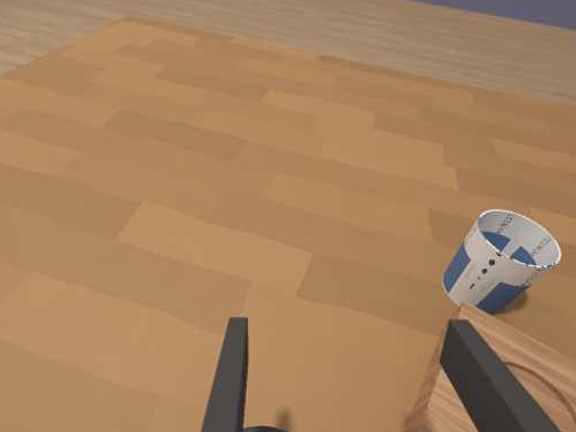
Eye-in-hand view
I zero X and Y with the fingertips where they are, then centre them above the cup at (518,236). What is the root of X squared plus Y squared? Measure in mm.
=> 165
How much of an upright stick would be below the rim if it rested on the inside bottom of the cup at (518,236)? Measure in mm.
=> 49
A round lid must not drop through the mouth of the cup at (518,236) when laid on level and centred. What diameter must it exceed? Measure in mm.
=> 44
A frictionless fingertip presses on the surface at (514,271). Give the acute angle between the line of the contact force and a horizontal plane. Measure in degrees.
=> 2
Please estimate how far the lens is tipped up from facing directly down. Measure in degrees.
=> 46
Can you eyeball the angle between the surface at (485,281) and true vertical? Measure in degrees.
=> 3
